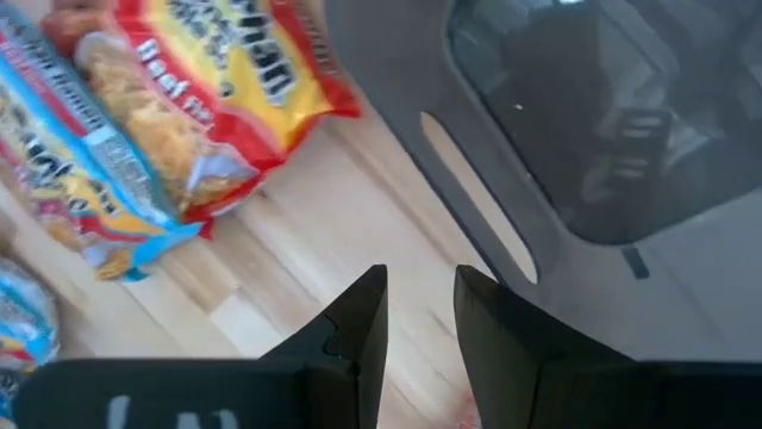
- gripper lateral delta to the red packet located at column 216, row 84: Left: 0.081 m.
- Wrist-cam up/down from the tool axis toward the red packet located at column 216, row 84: Up.
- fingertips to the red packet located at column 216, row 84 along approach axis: 0.070 m.
